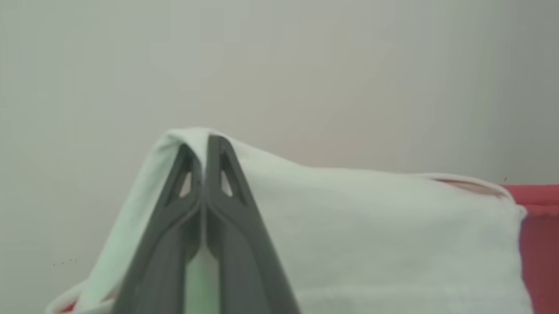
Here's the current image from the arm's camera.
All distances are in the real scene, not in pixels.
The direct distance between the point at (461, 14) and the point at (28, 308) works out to 563 mm.
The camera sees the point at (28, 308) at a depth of 268 mm.
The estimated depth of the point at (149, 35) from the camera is 287 mm.
